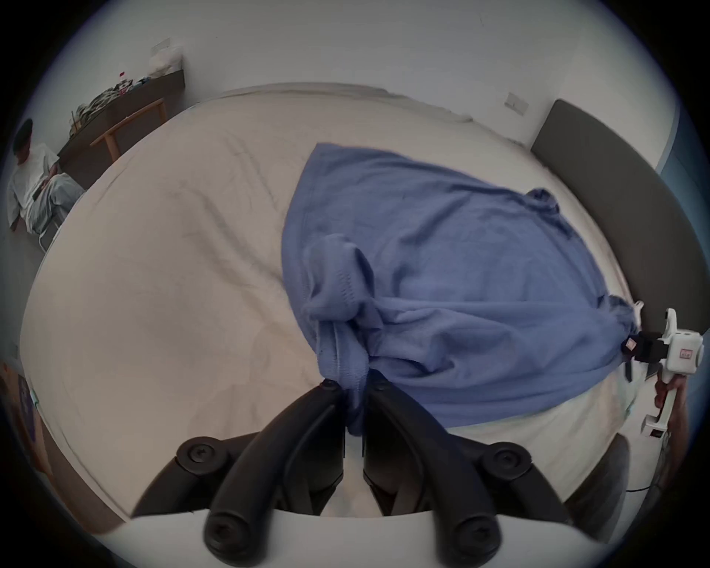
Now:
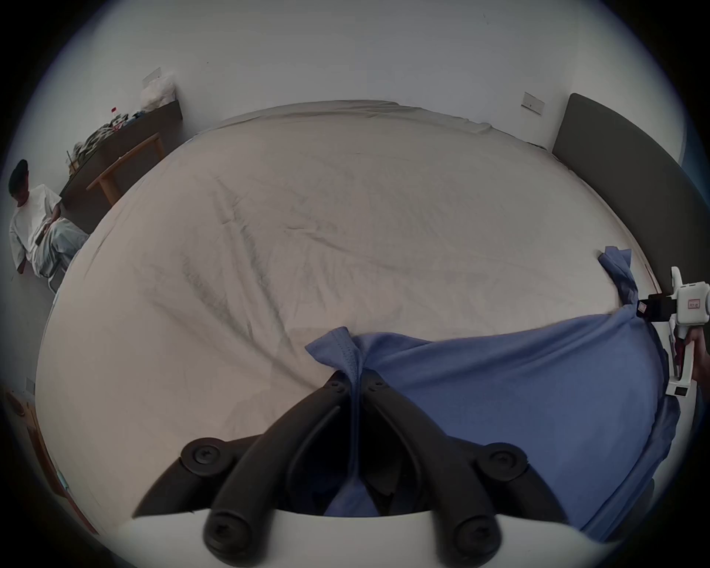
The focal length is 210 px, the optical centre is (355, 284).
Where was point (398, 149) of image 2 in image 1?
[374, 123]
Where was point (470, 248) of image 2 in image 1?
[411, 179]
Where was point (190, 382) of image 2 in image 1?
[209, 231]
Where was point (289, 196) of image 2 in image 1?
[289, 143]
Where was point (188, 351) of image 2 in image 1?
[211, 215]
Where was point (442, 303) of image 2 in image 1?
[384, 198]
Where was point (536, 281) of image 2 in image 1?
[464, 205]
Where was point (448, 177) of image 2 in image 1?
[409, 143]
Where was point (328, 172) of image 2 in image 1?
[318, 132]
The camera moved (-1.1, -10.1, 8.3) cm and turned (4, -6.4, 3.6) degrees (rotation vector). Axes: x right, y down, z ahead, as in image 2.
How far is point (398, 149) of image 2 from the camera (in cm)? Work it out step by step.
In image 1: (374, 123)
Lens distortion: too large to triangulate
Depth by eye ≈ 32.5 cm
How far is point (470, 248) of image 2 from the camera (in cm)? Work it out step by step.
In image 1: (411, 179)
Lens distortion: too large to triangulate
Depth by eye ≈ 18.3 cm
